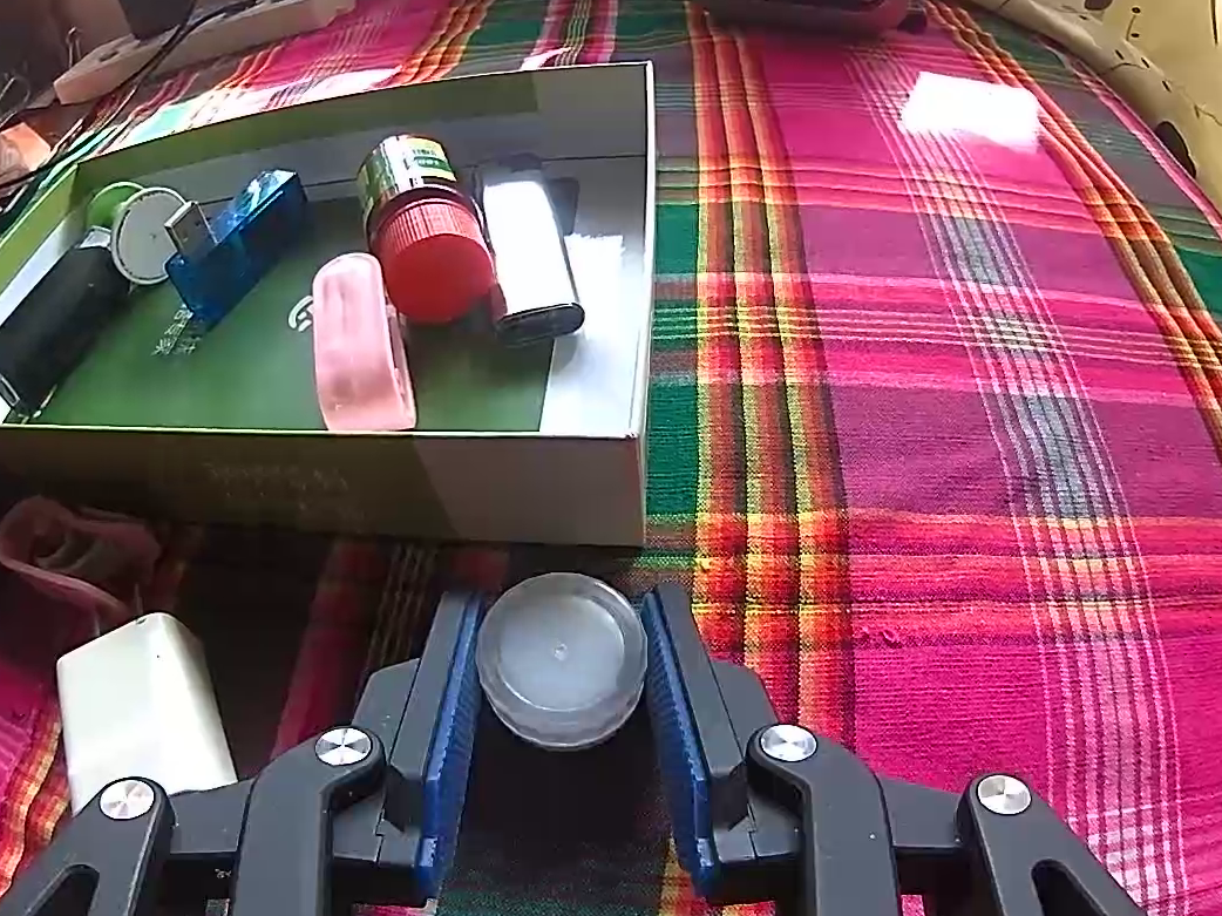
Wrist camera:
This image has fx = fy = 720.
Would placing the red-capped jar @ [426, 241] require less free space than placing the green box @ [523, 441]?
yes
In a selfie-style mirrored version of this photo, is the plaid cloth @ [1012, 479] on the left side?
yes
